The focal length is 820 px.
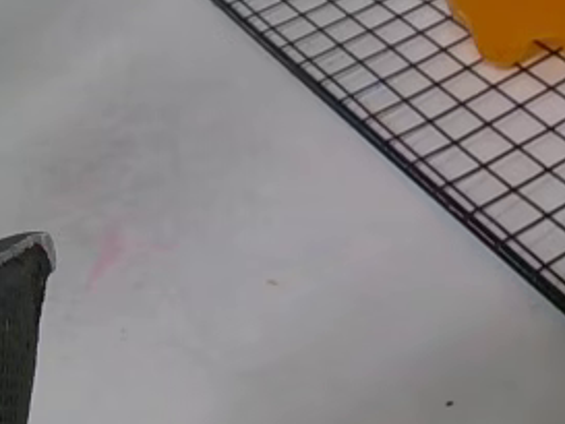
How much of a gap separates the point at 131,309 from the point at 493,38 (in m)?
0.139

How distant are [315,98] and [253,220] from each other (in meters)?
0.055

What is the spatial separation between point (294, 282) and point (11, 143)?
12.3 cm

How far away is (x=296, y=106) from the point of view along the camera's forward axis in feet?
0.872

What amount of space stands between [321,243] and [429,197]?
0.033 m

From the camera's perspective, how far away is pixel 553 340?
190 millimetres

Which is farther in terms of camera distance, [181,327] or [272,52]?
[272,52]

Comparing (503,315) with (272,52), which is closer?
(503,315)

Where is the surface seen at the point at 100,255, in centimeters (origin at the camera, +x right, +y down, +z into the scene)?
(-5.3, 1.2, 23.7)

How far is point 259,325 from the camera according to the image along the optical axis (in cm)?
21.0

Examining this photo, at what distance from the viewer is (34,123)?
286mm

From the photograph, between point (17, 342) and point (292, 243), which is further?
point (292, 243)

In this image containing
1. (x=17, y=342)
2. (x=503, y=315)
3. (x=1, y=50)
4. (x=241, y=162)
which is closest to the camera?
(x=17, y=342)

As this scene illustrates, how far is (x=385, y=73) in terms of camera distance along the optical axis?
0.269 meters

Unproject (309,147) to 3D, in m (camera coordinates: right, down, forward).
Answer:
(0.008, -0.020, 0.251)

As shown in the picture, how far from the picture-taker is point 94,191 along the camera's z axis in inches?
10.09

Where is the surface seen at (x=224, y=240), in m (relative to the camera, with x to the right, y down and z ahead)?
(-0.017, 0.008, 0.232)

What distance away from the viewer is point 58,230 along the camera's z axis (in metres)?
0.248

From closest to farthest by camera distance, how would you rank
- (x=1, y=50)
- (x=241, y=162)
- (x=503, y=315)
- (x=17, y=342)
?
(x=17, y=342) → (x=503, y=315) → (x=241, y=162) → (x=1, y=50)

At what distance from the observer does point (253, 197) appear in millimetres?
241

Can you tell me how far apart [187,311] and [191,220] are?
0.033 metres

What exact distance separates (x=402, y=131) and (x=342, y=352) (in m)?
0.080

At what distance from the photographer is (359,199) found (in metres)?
0.232
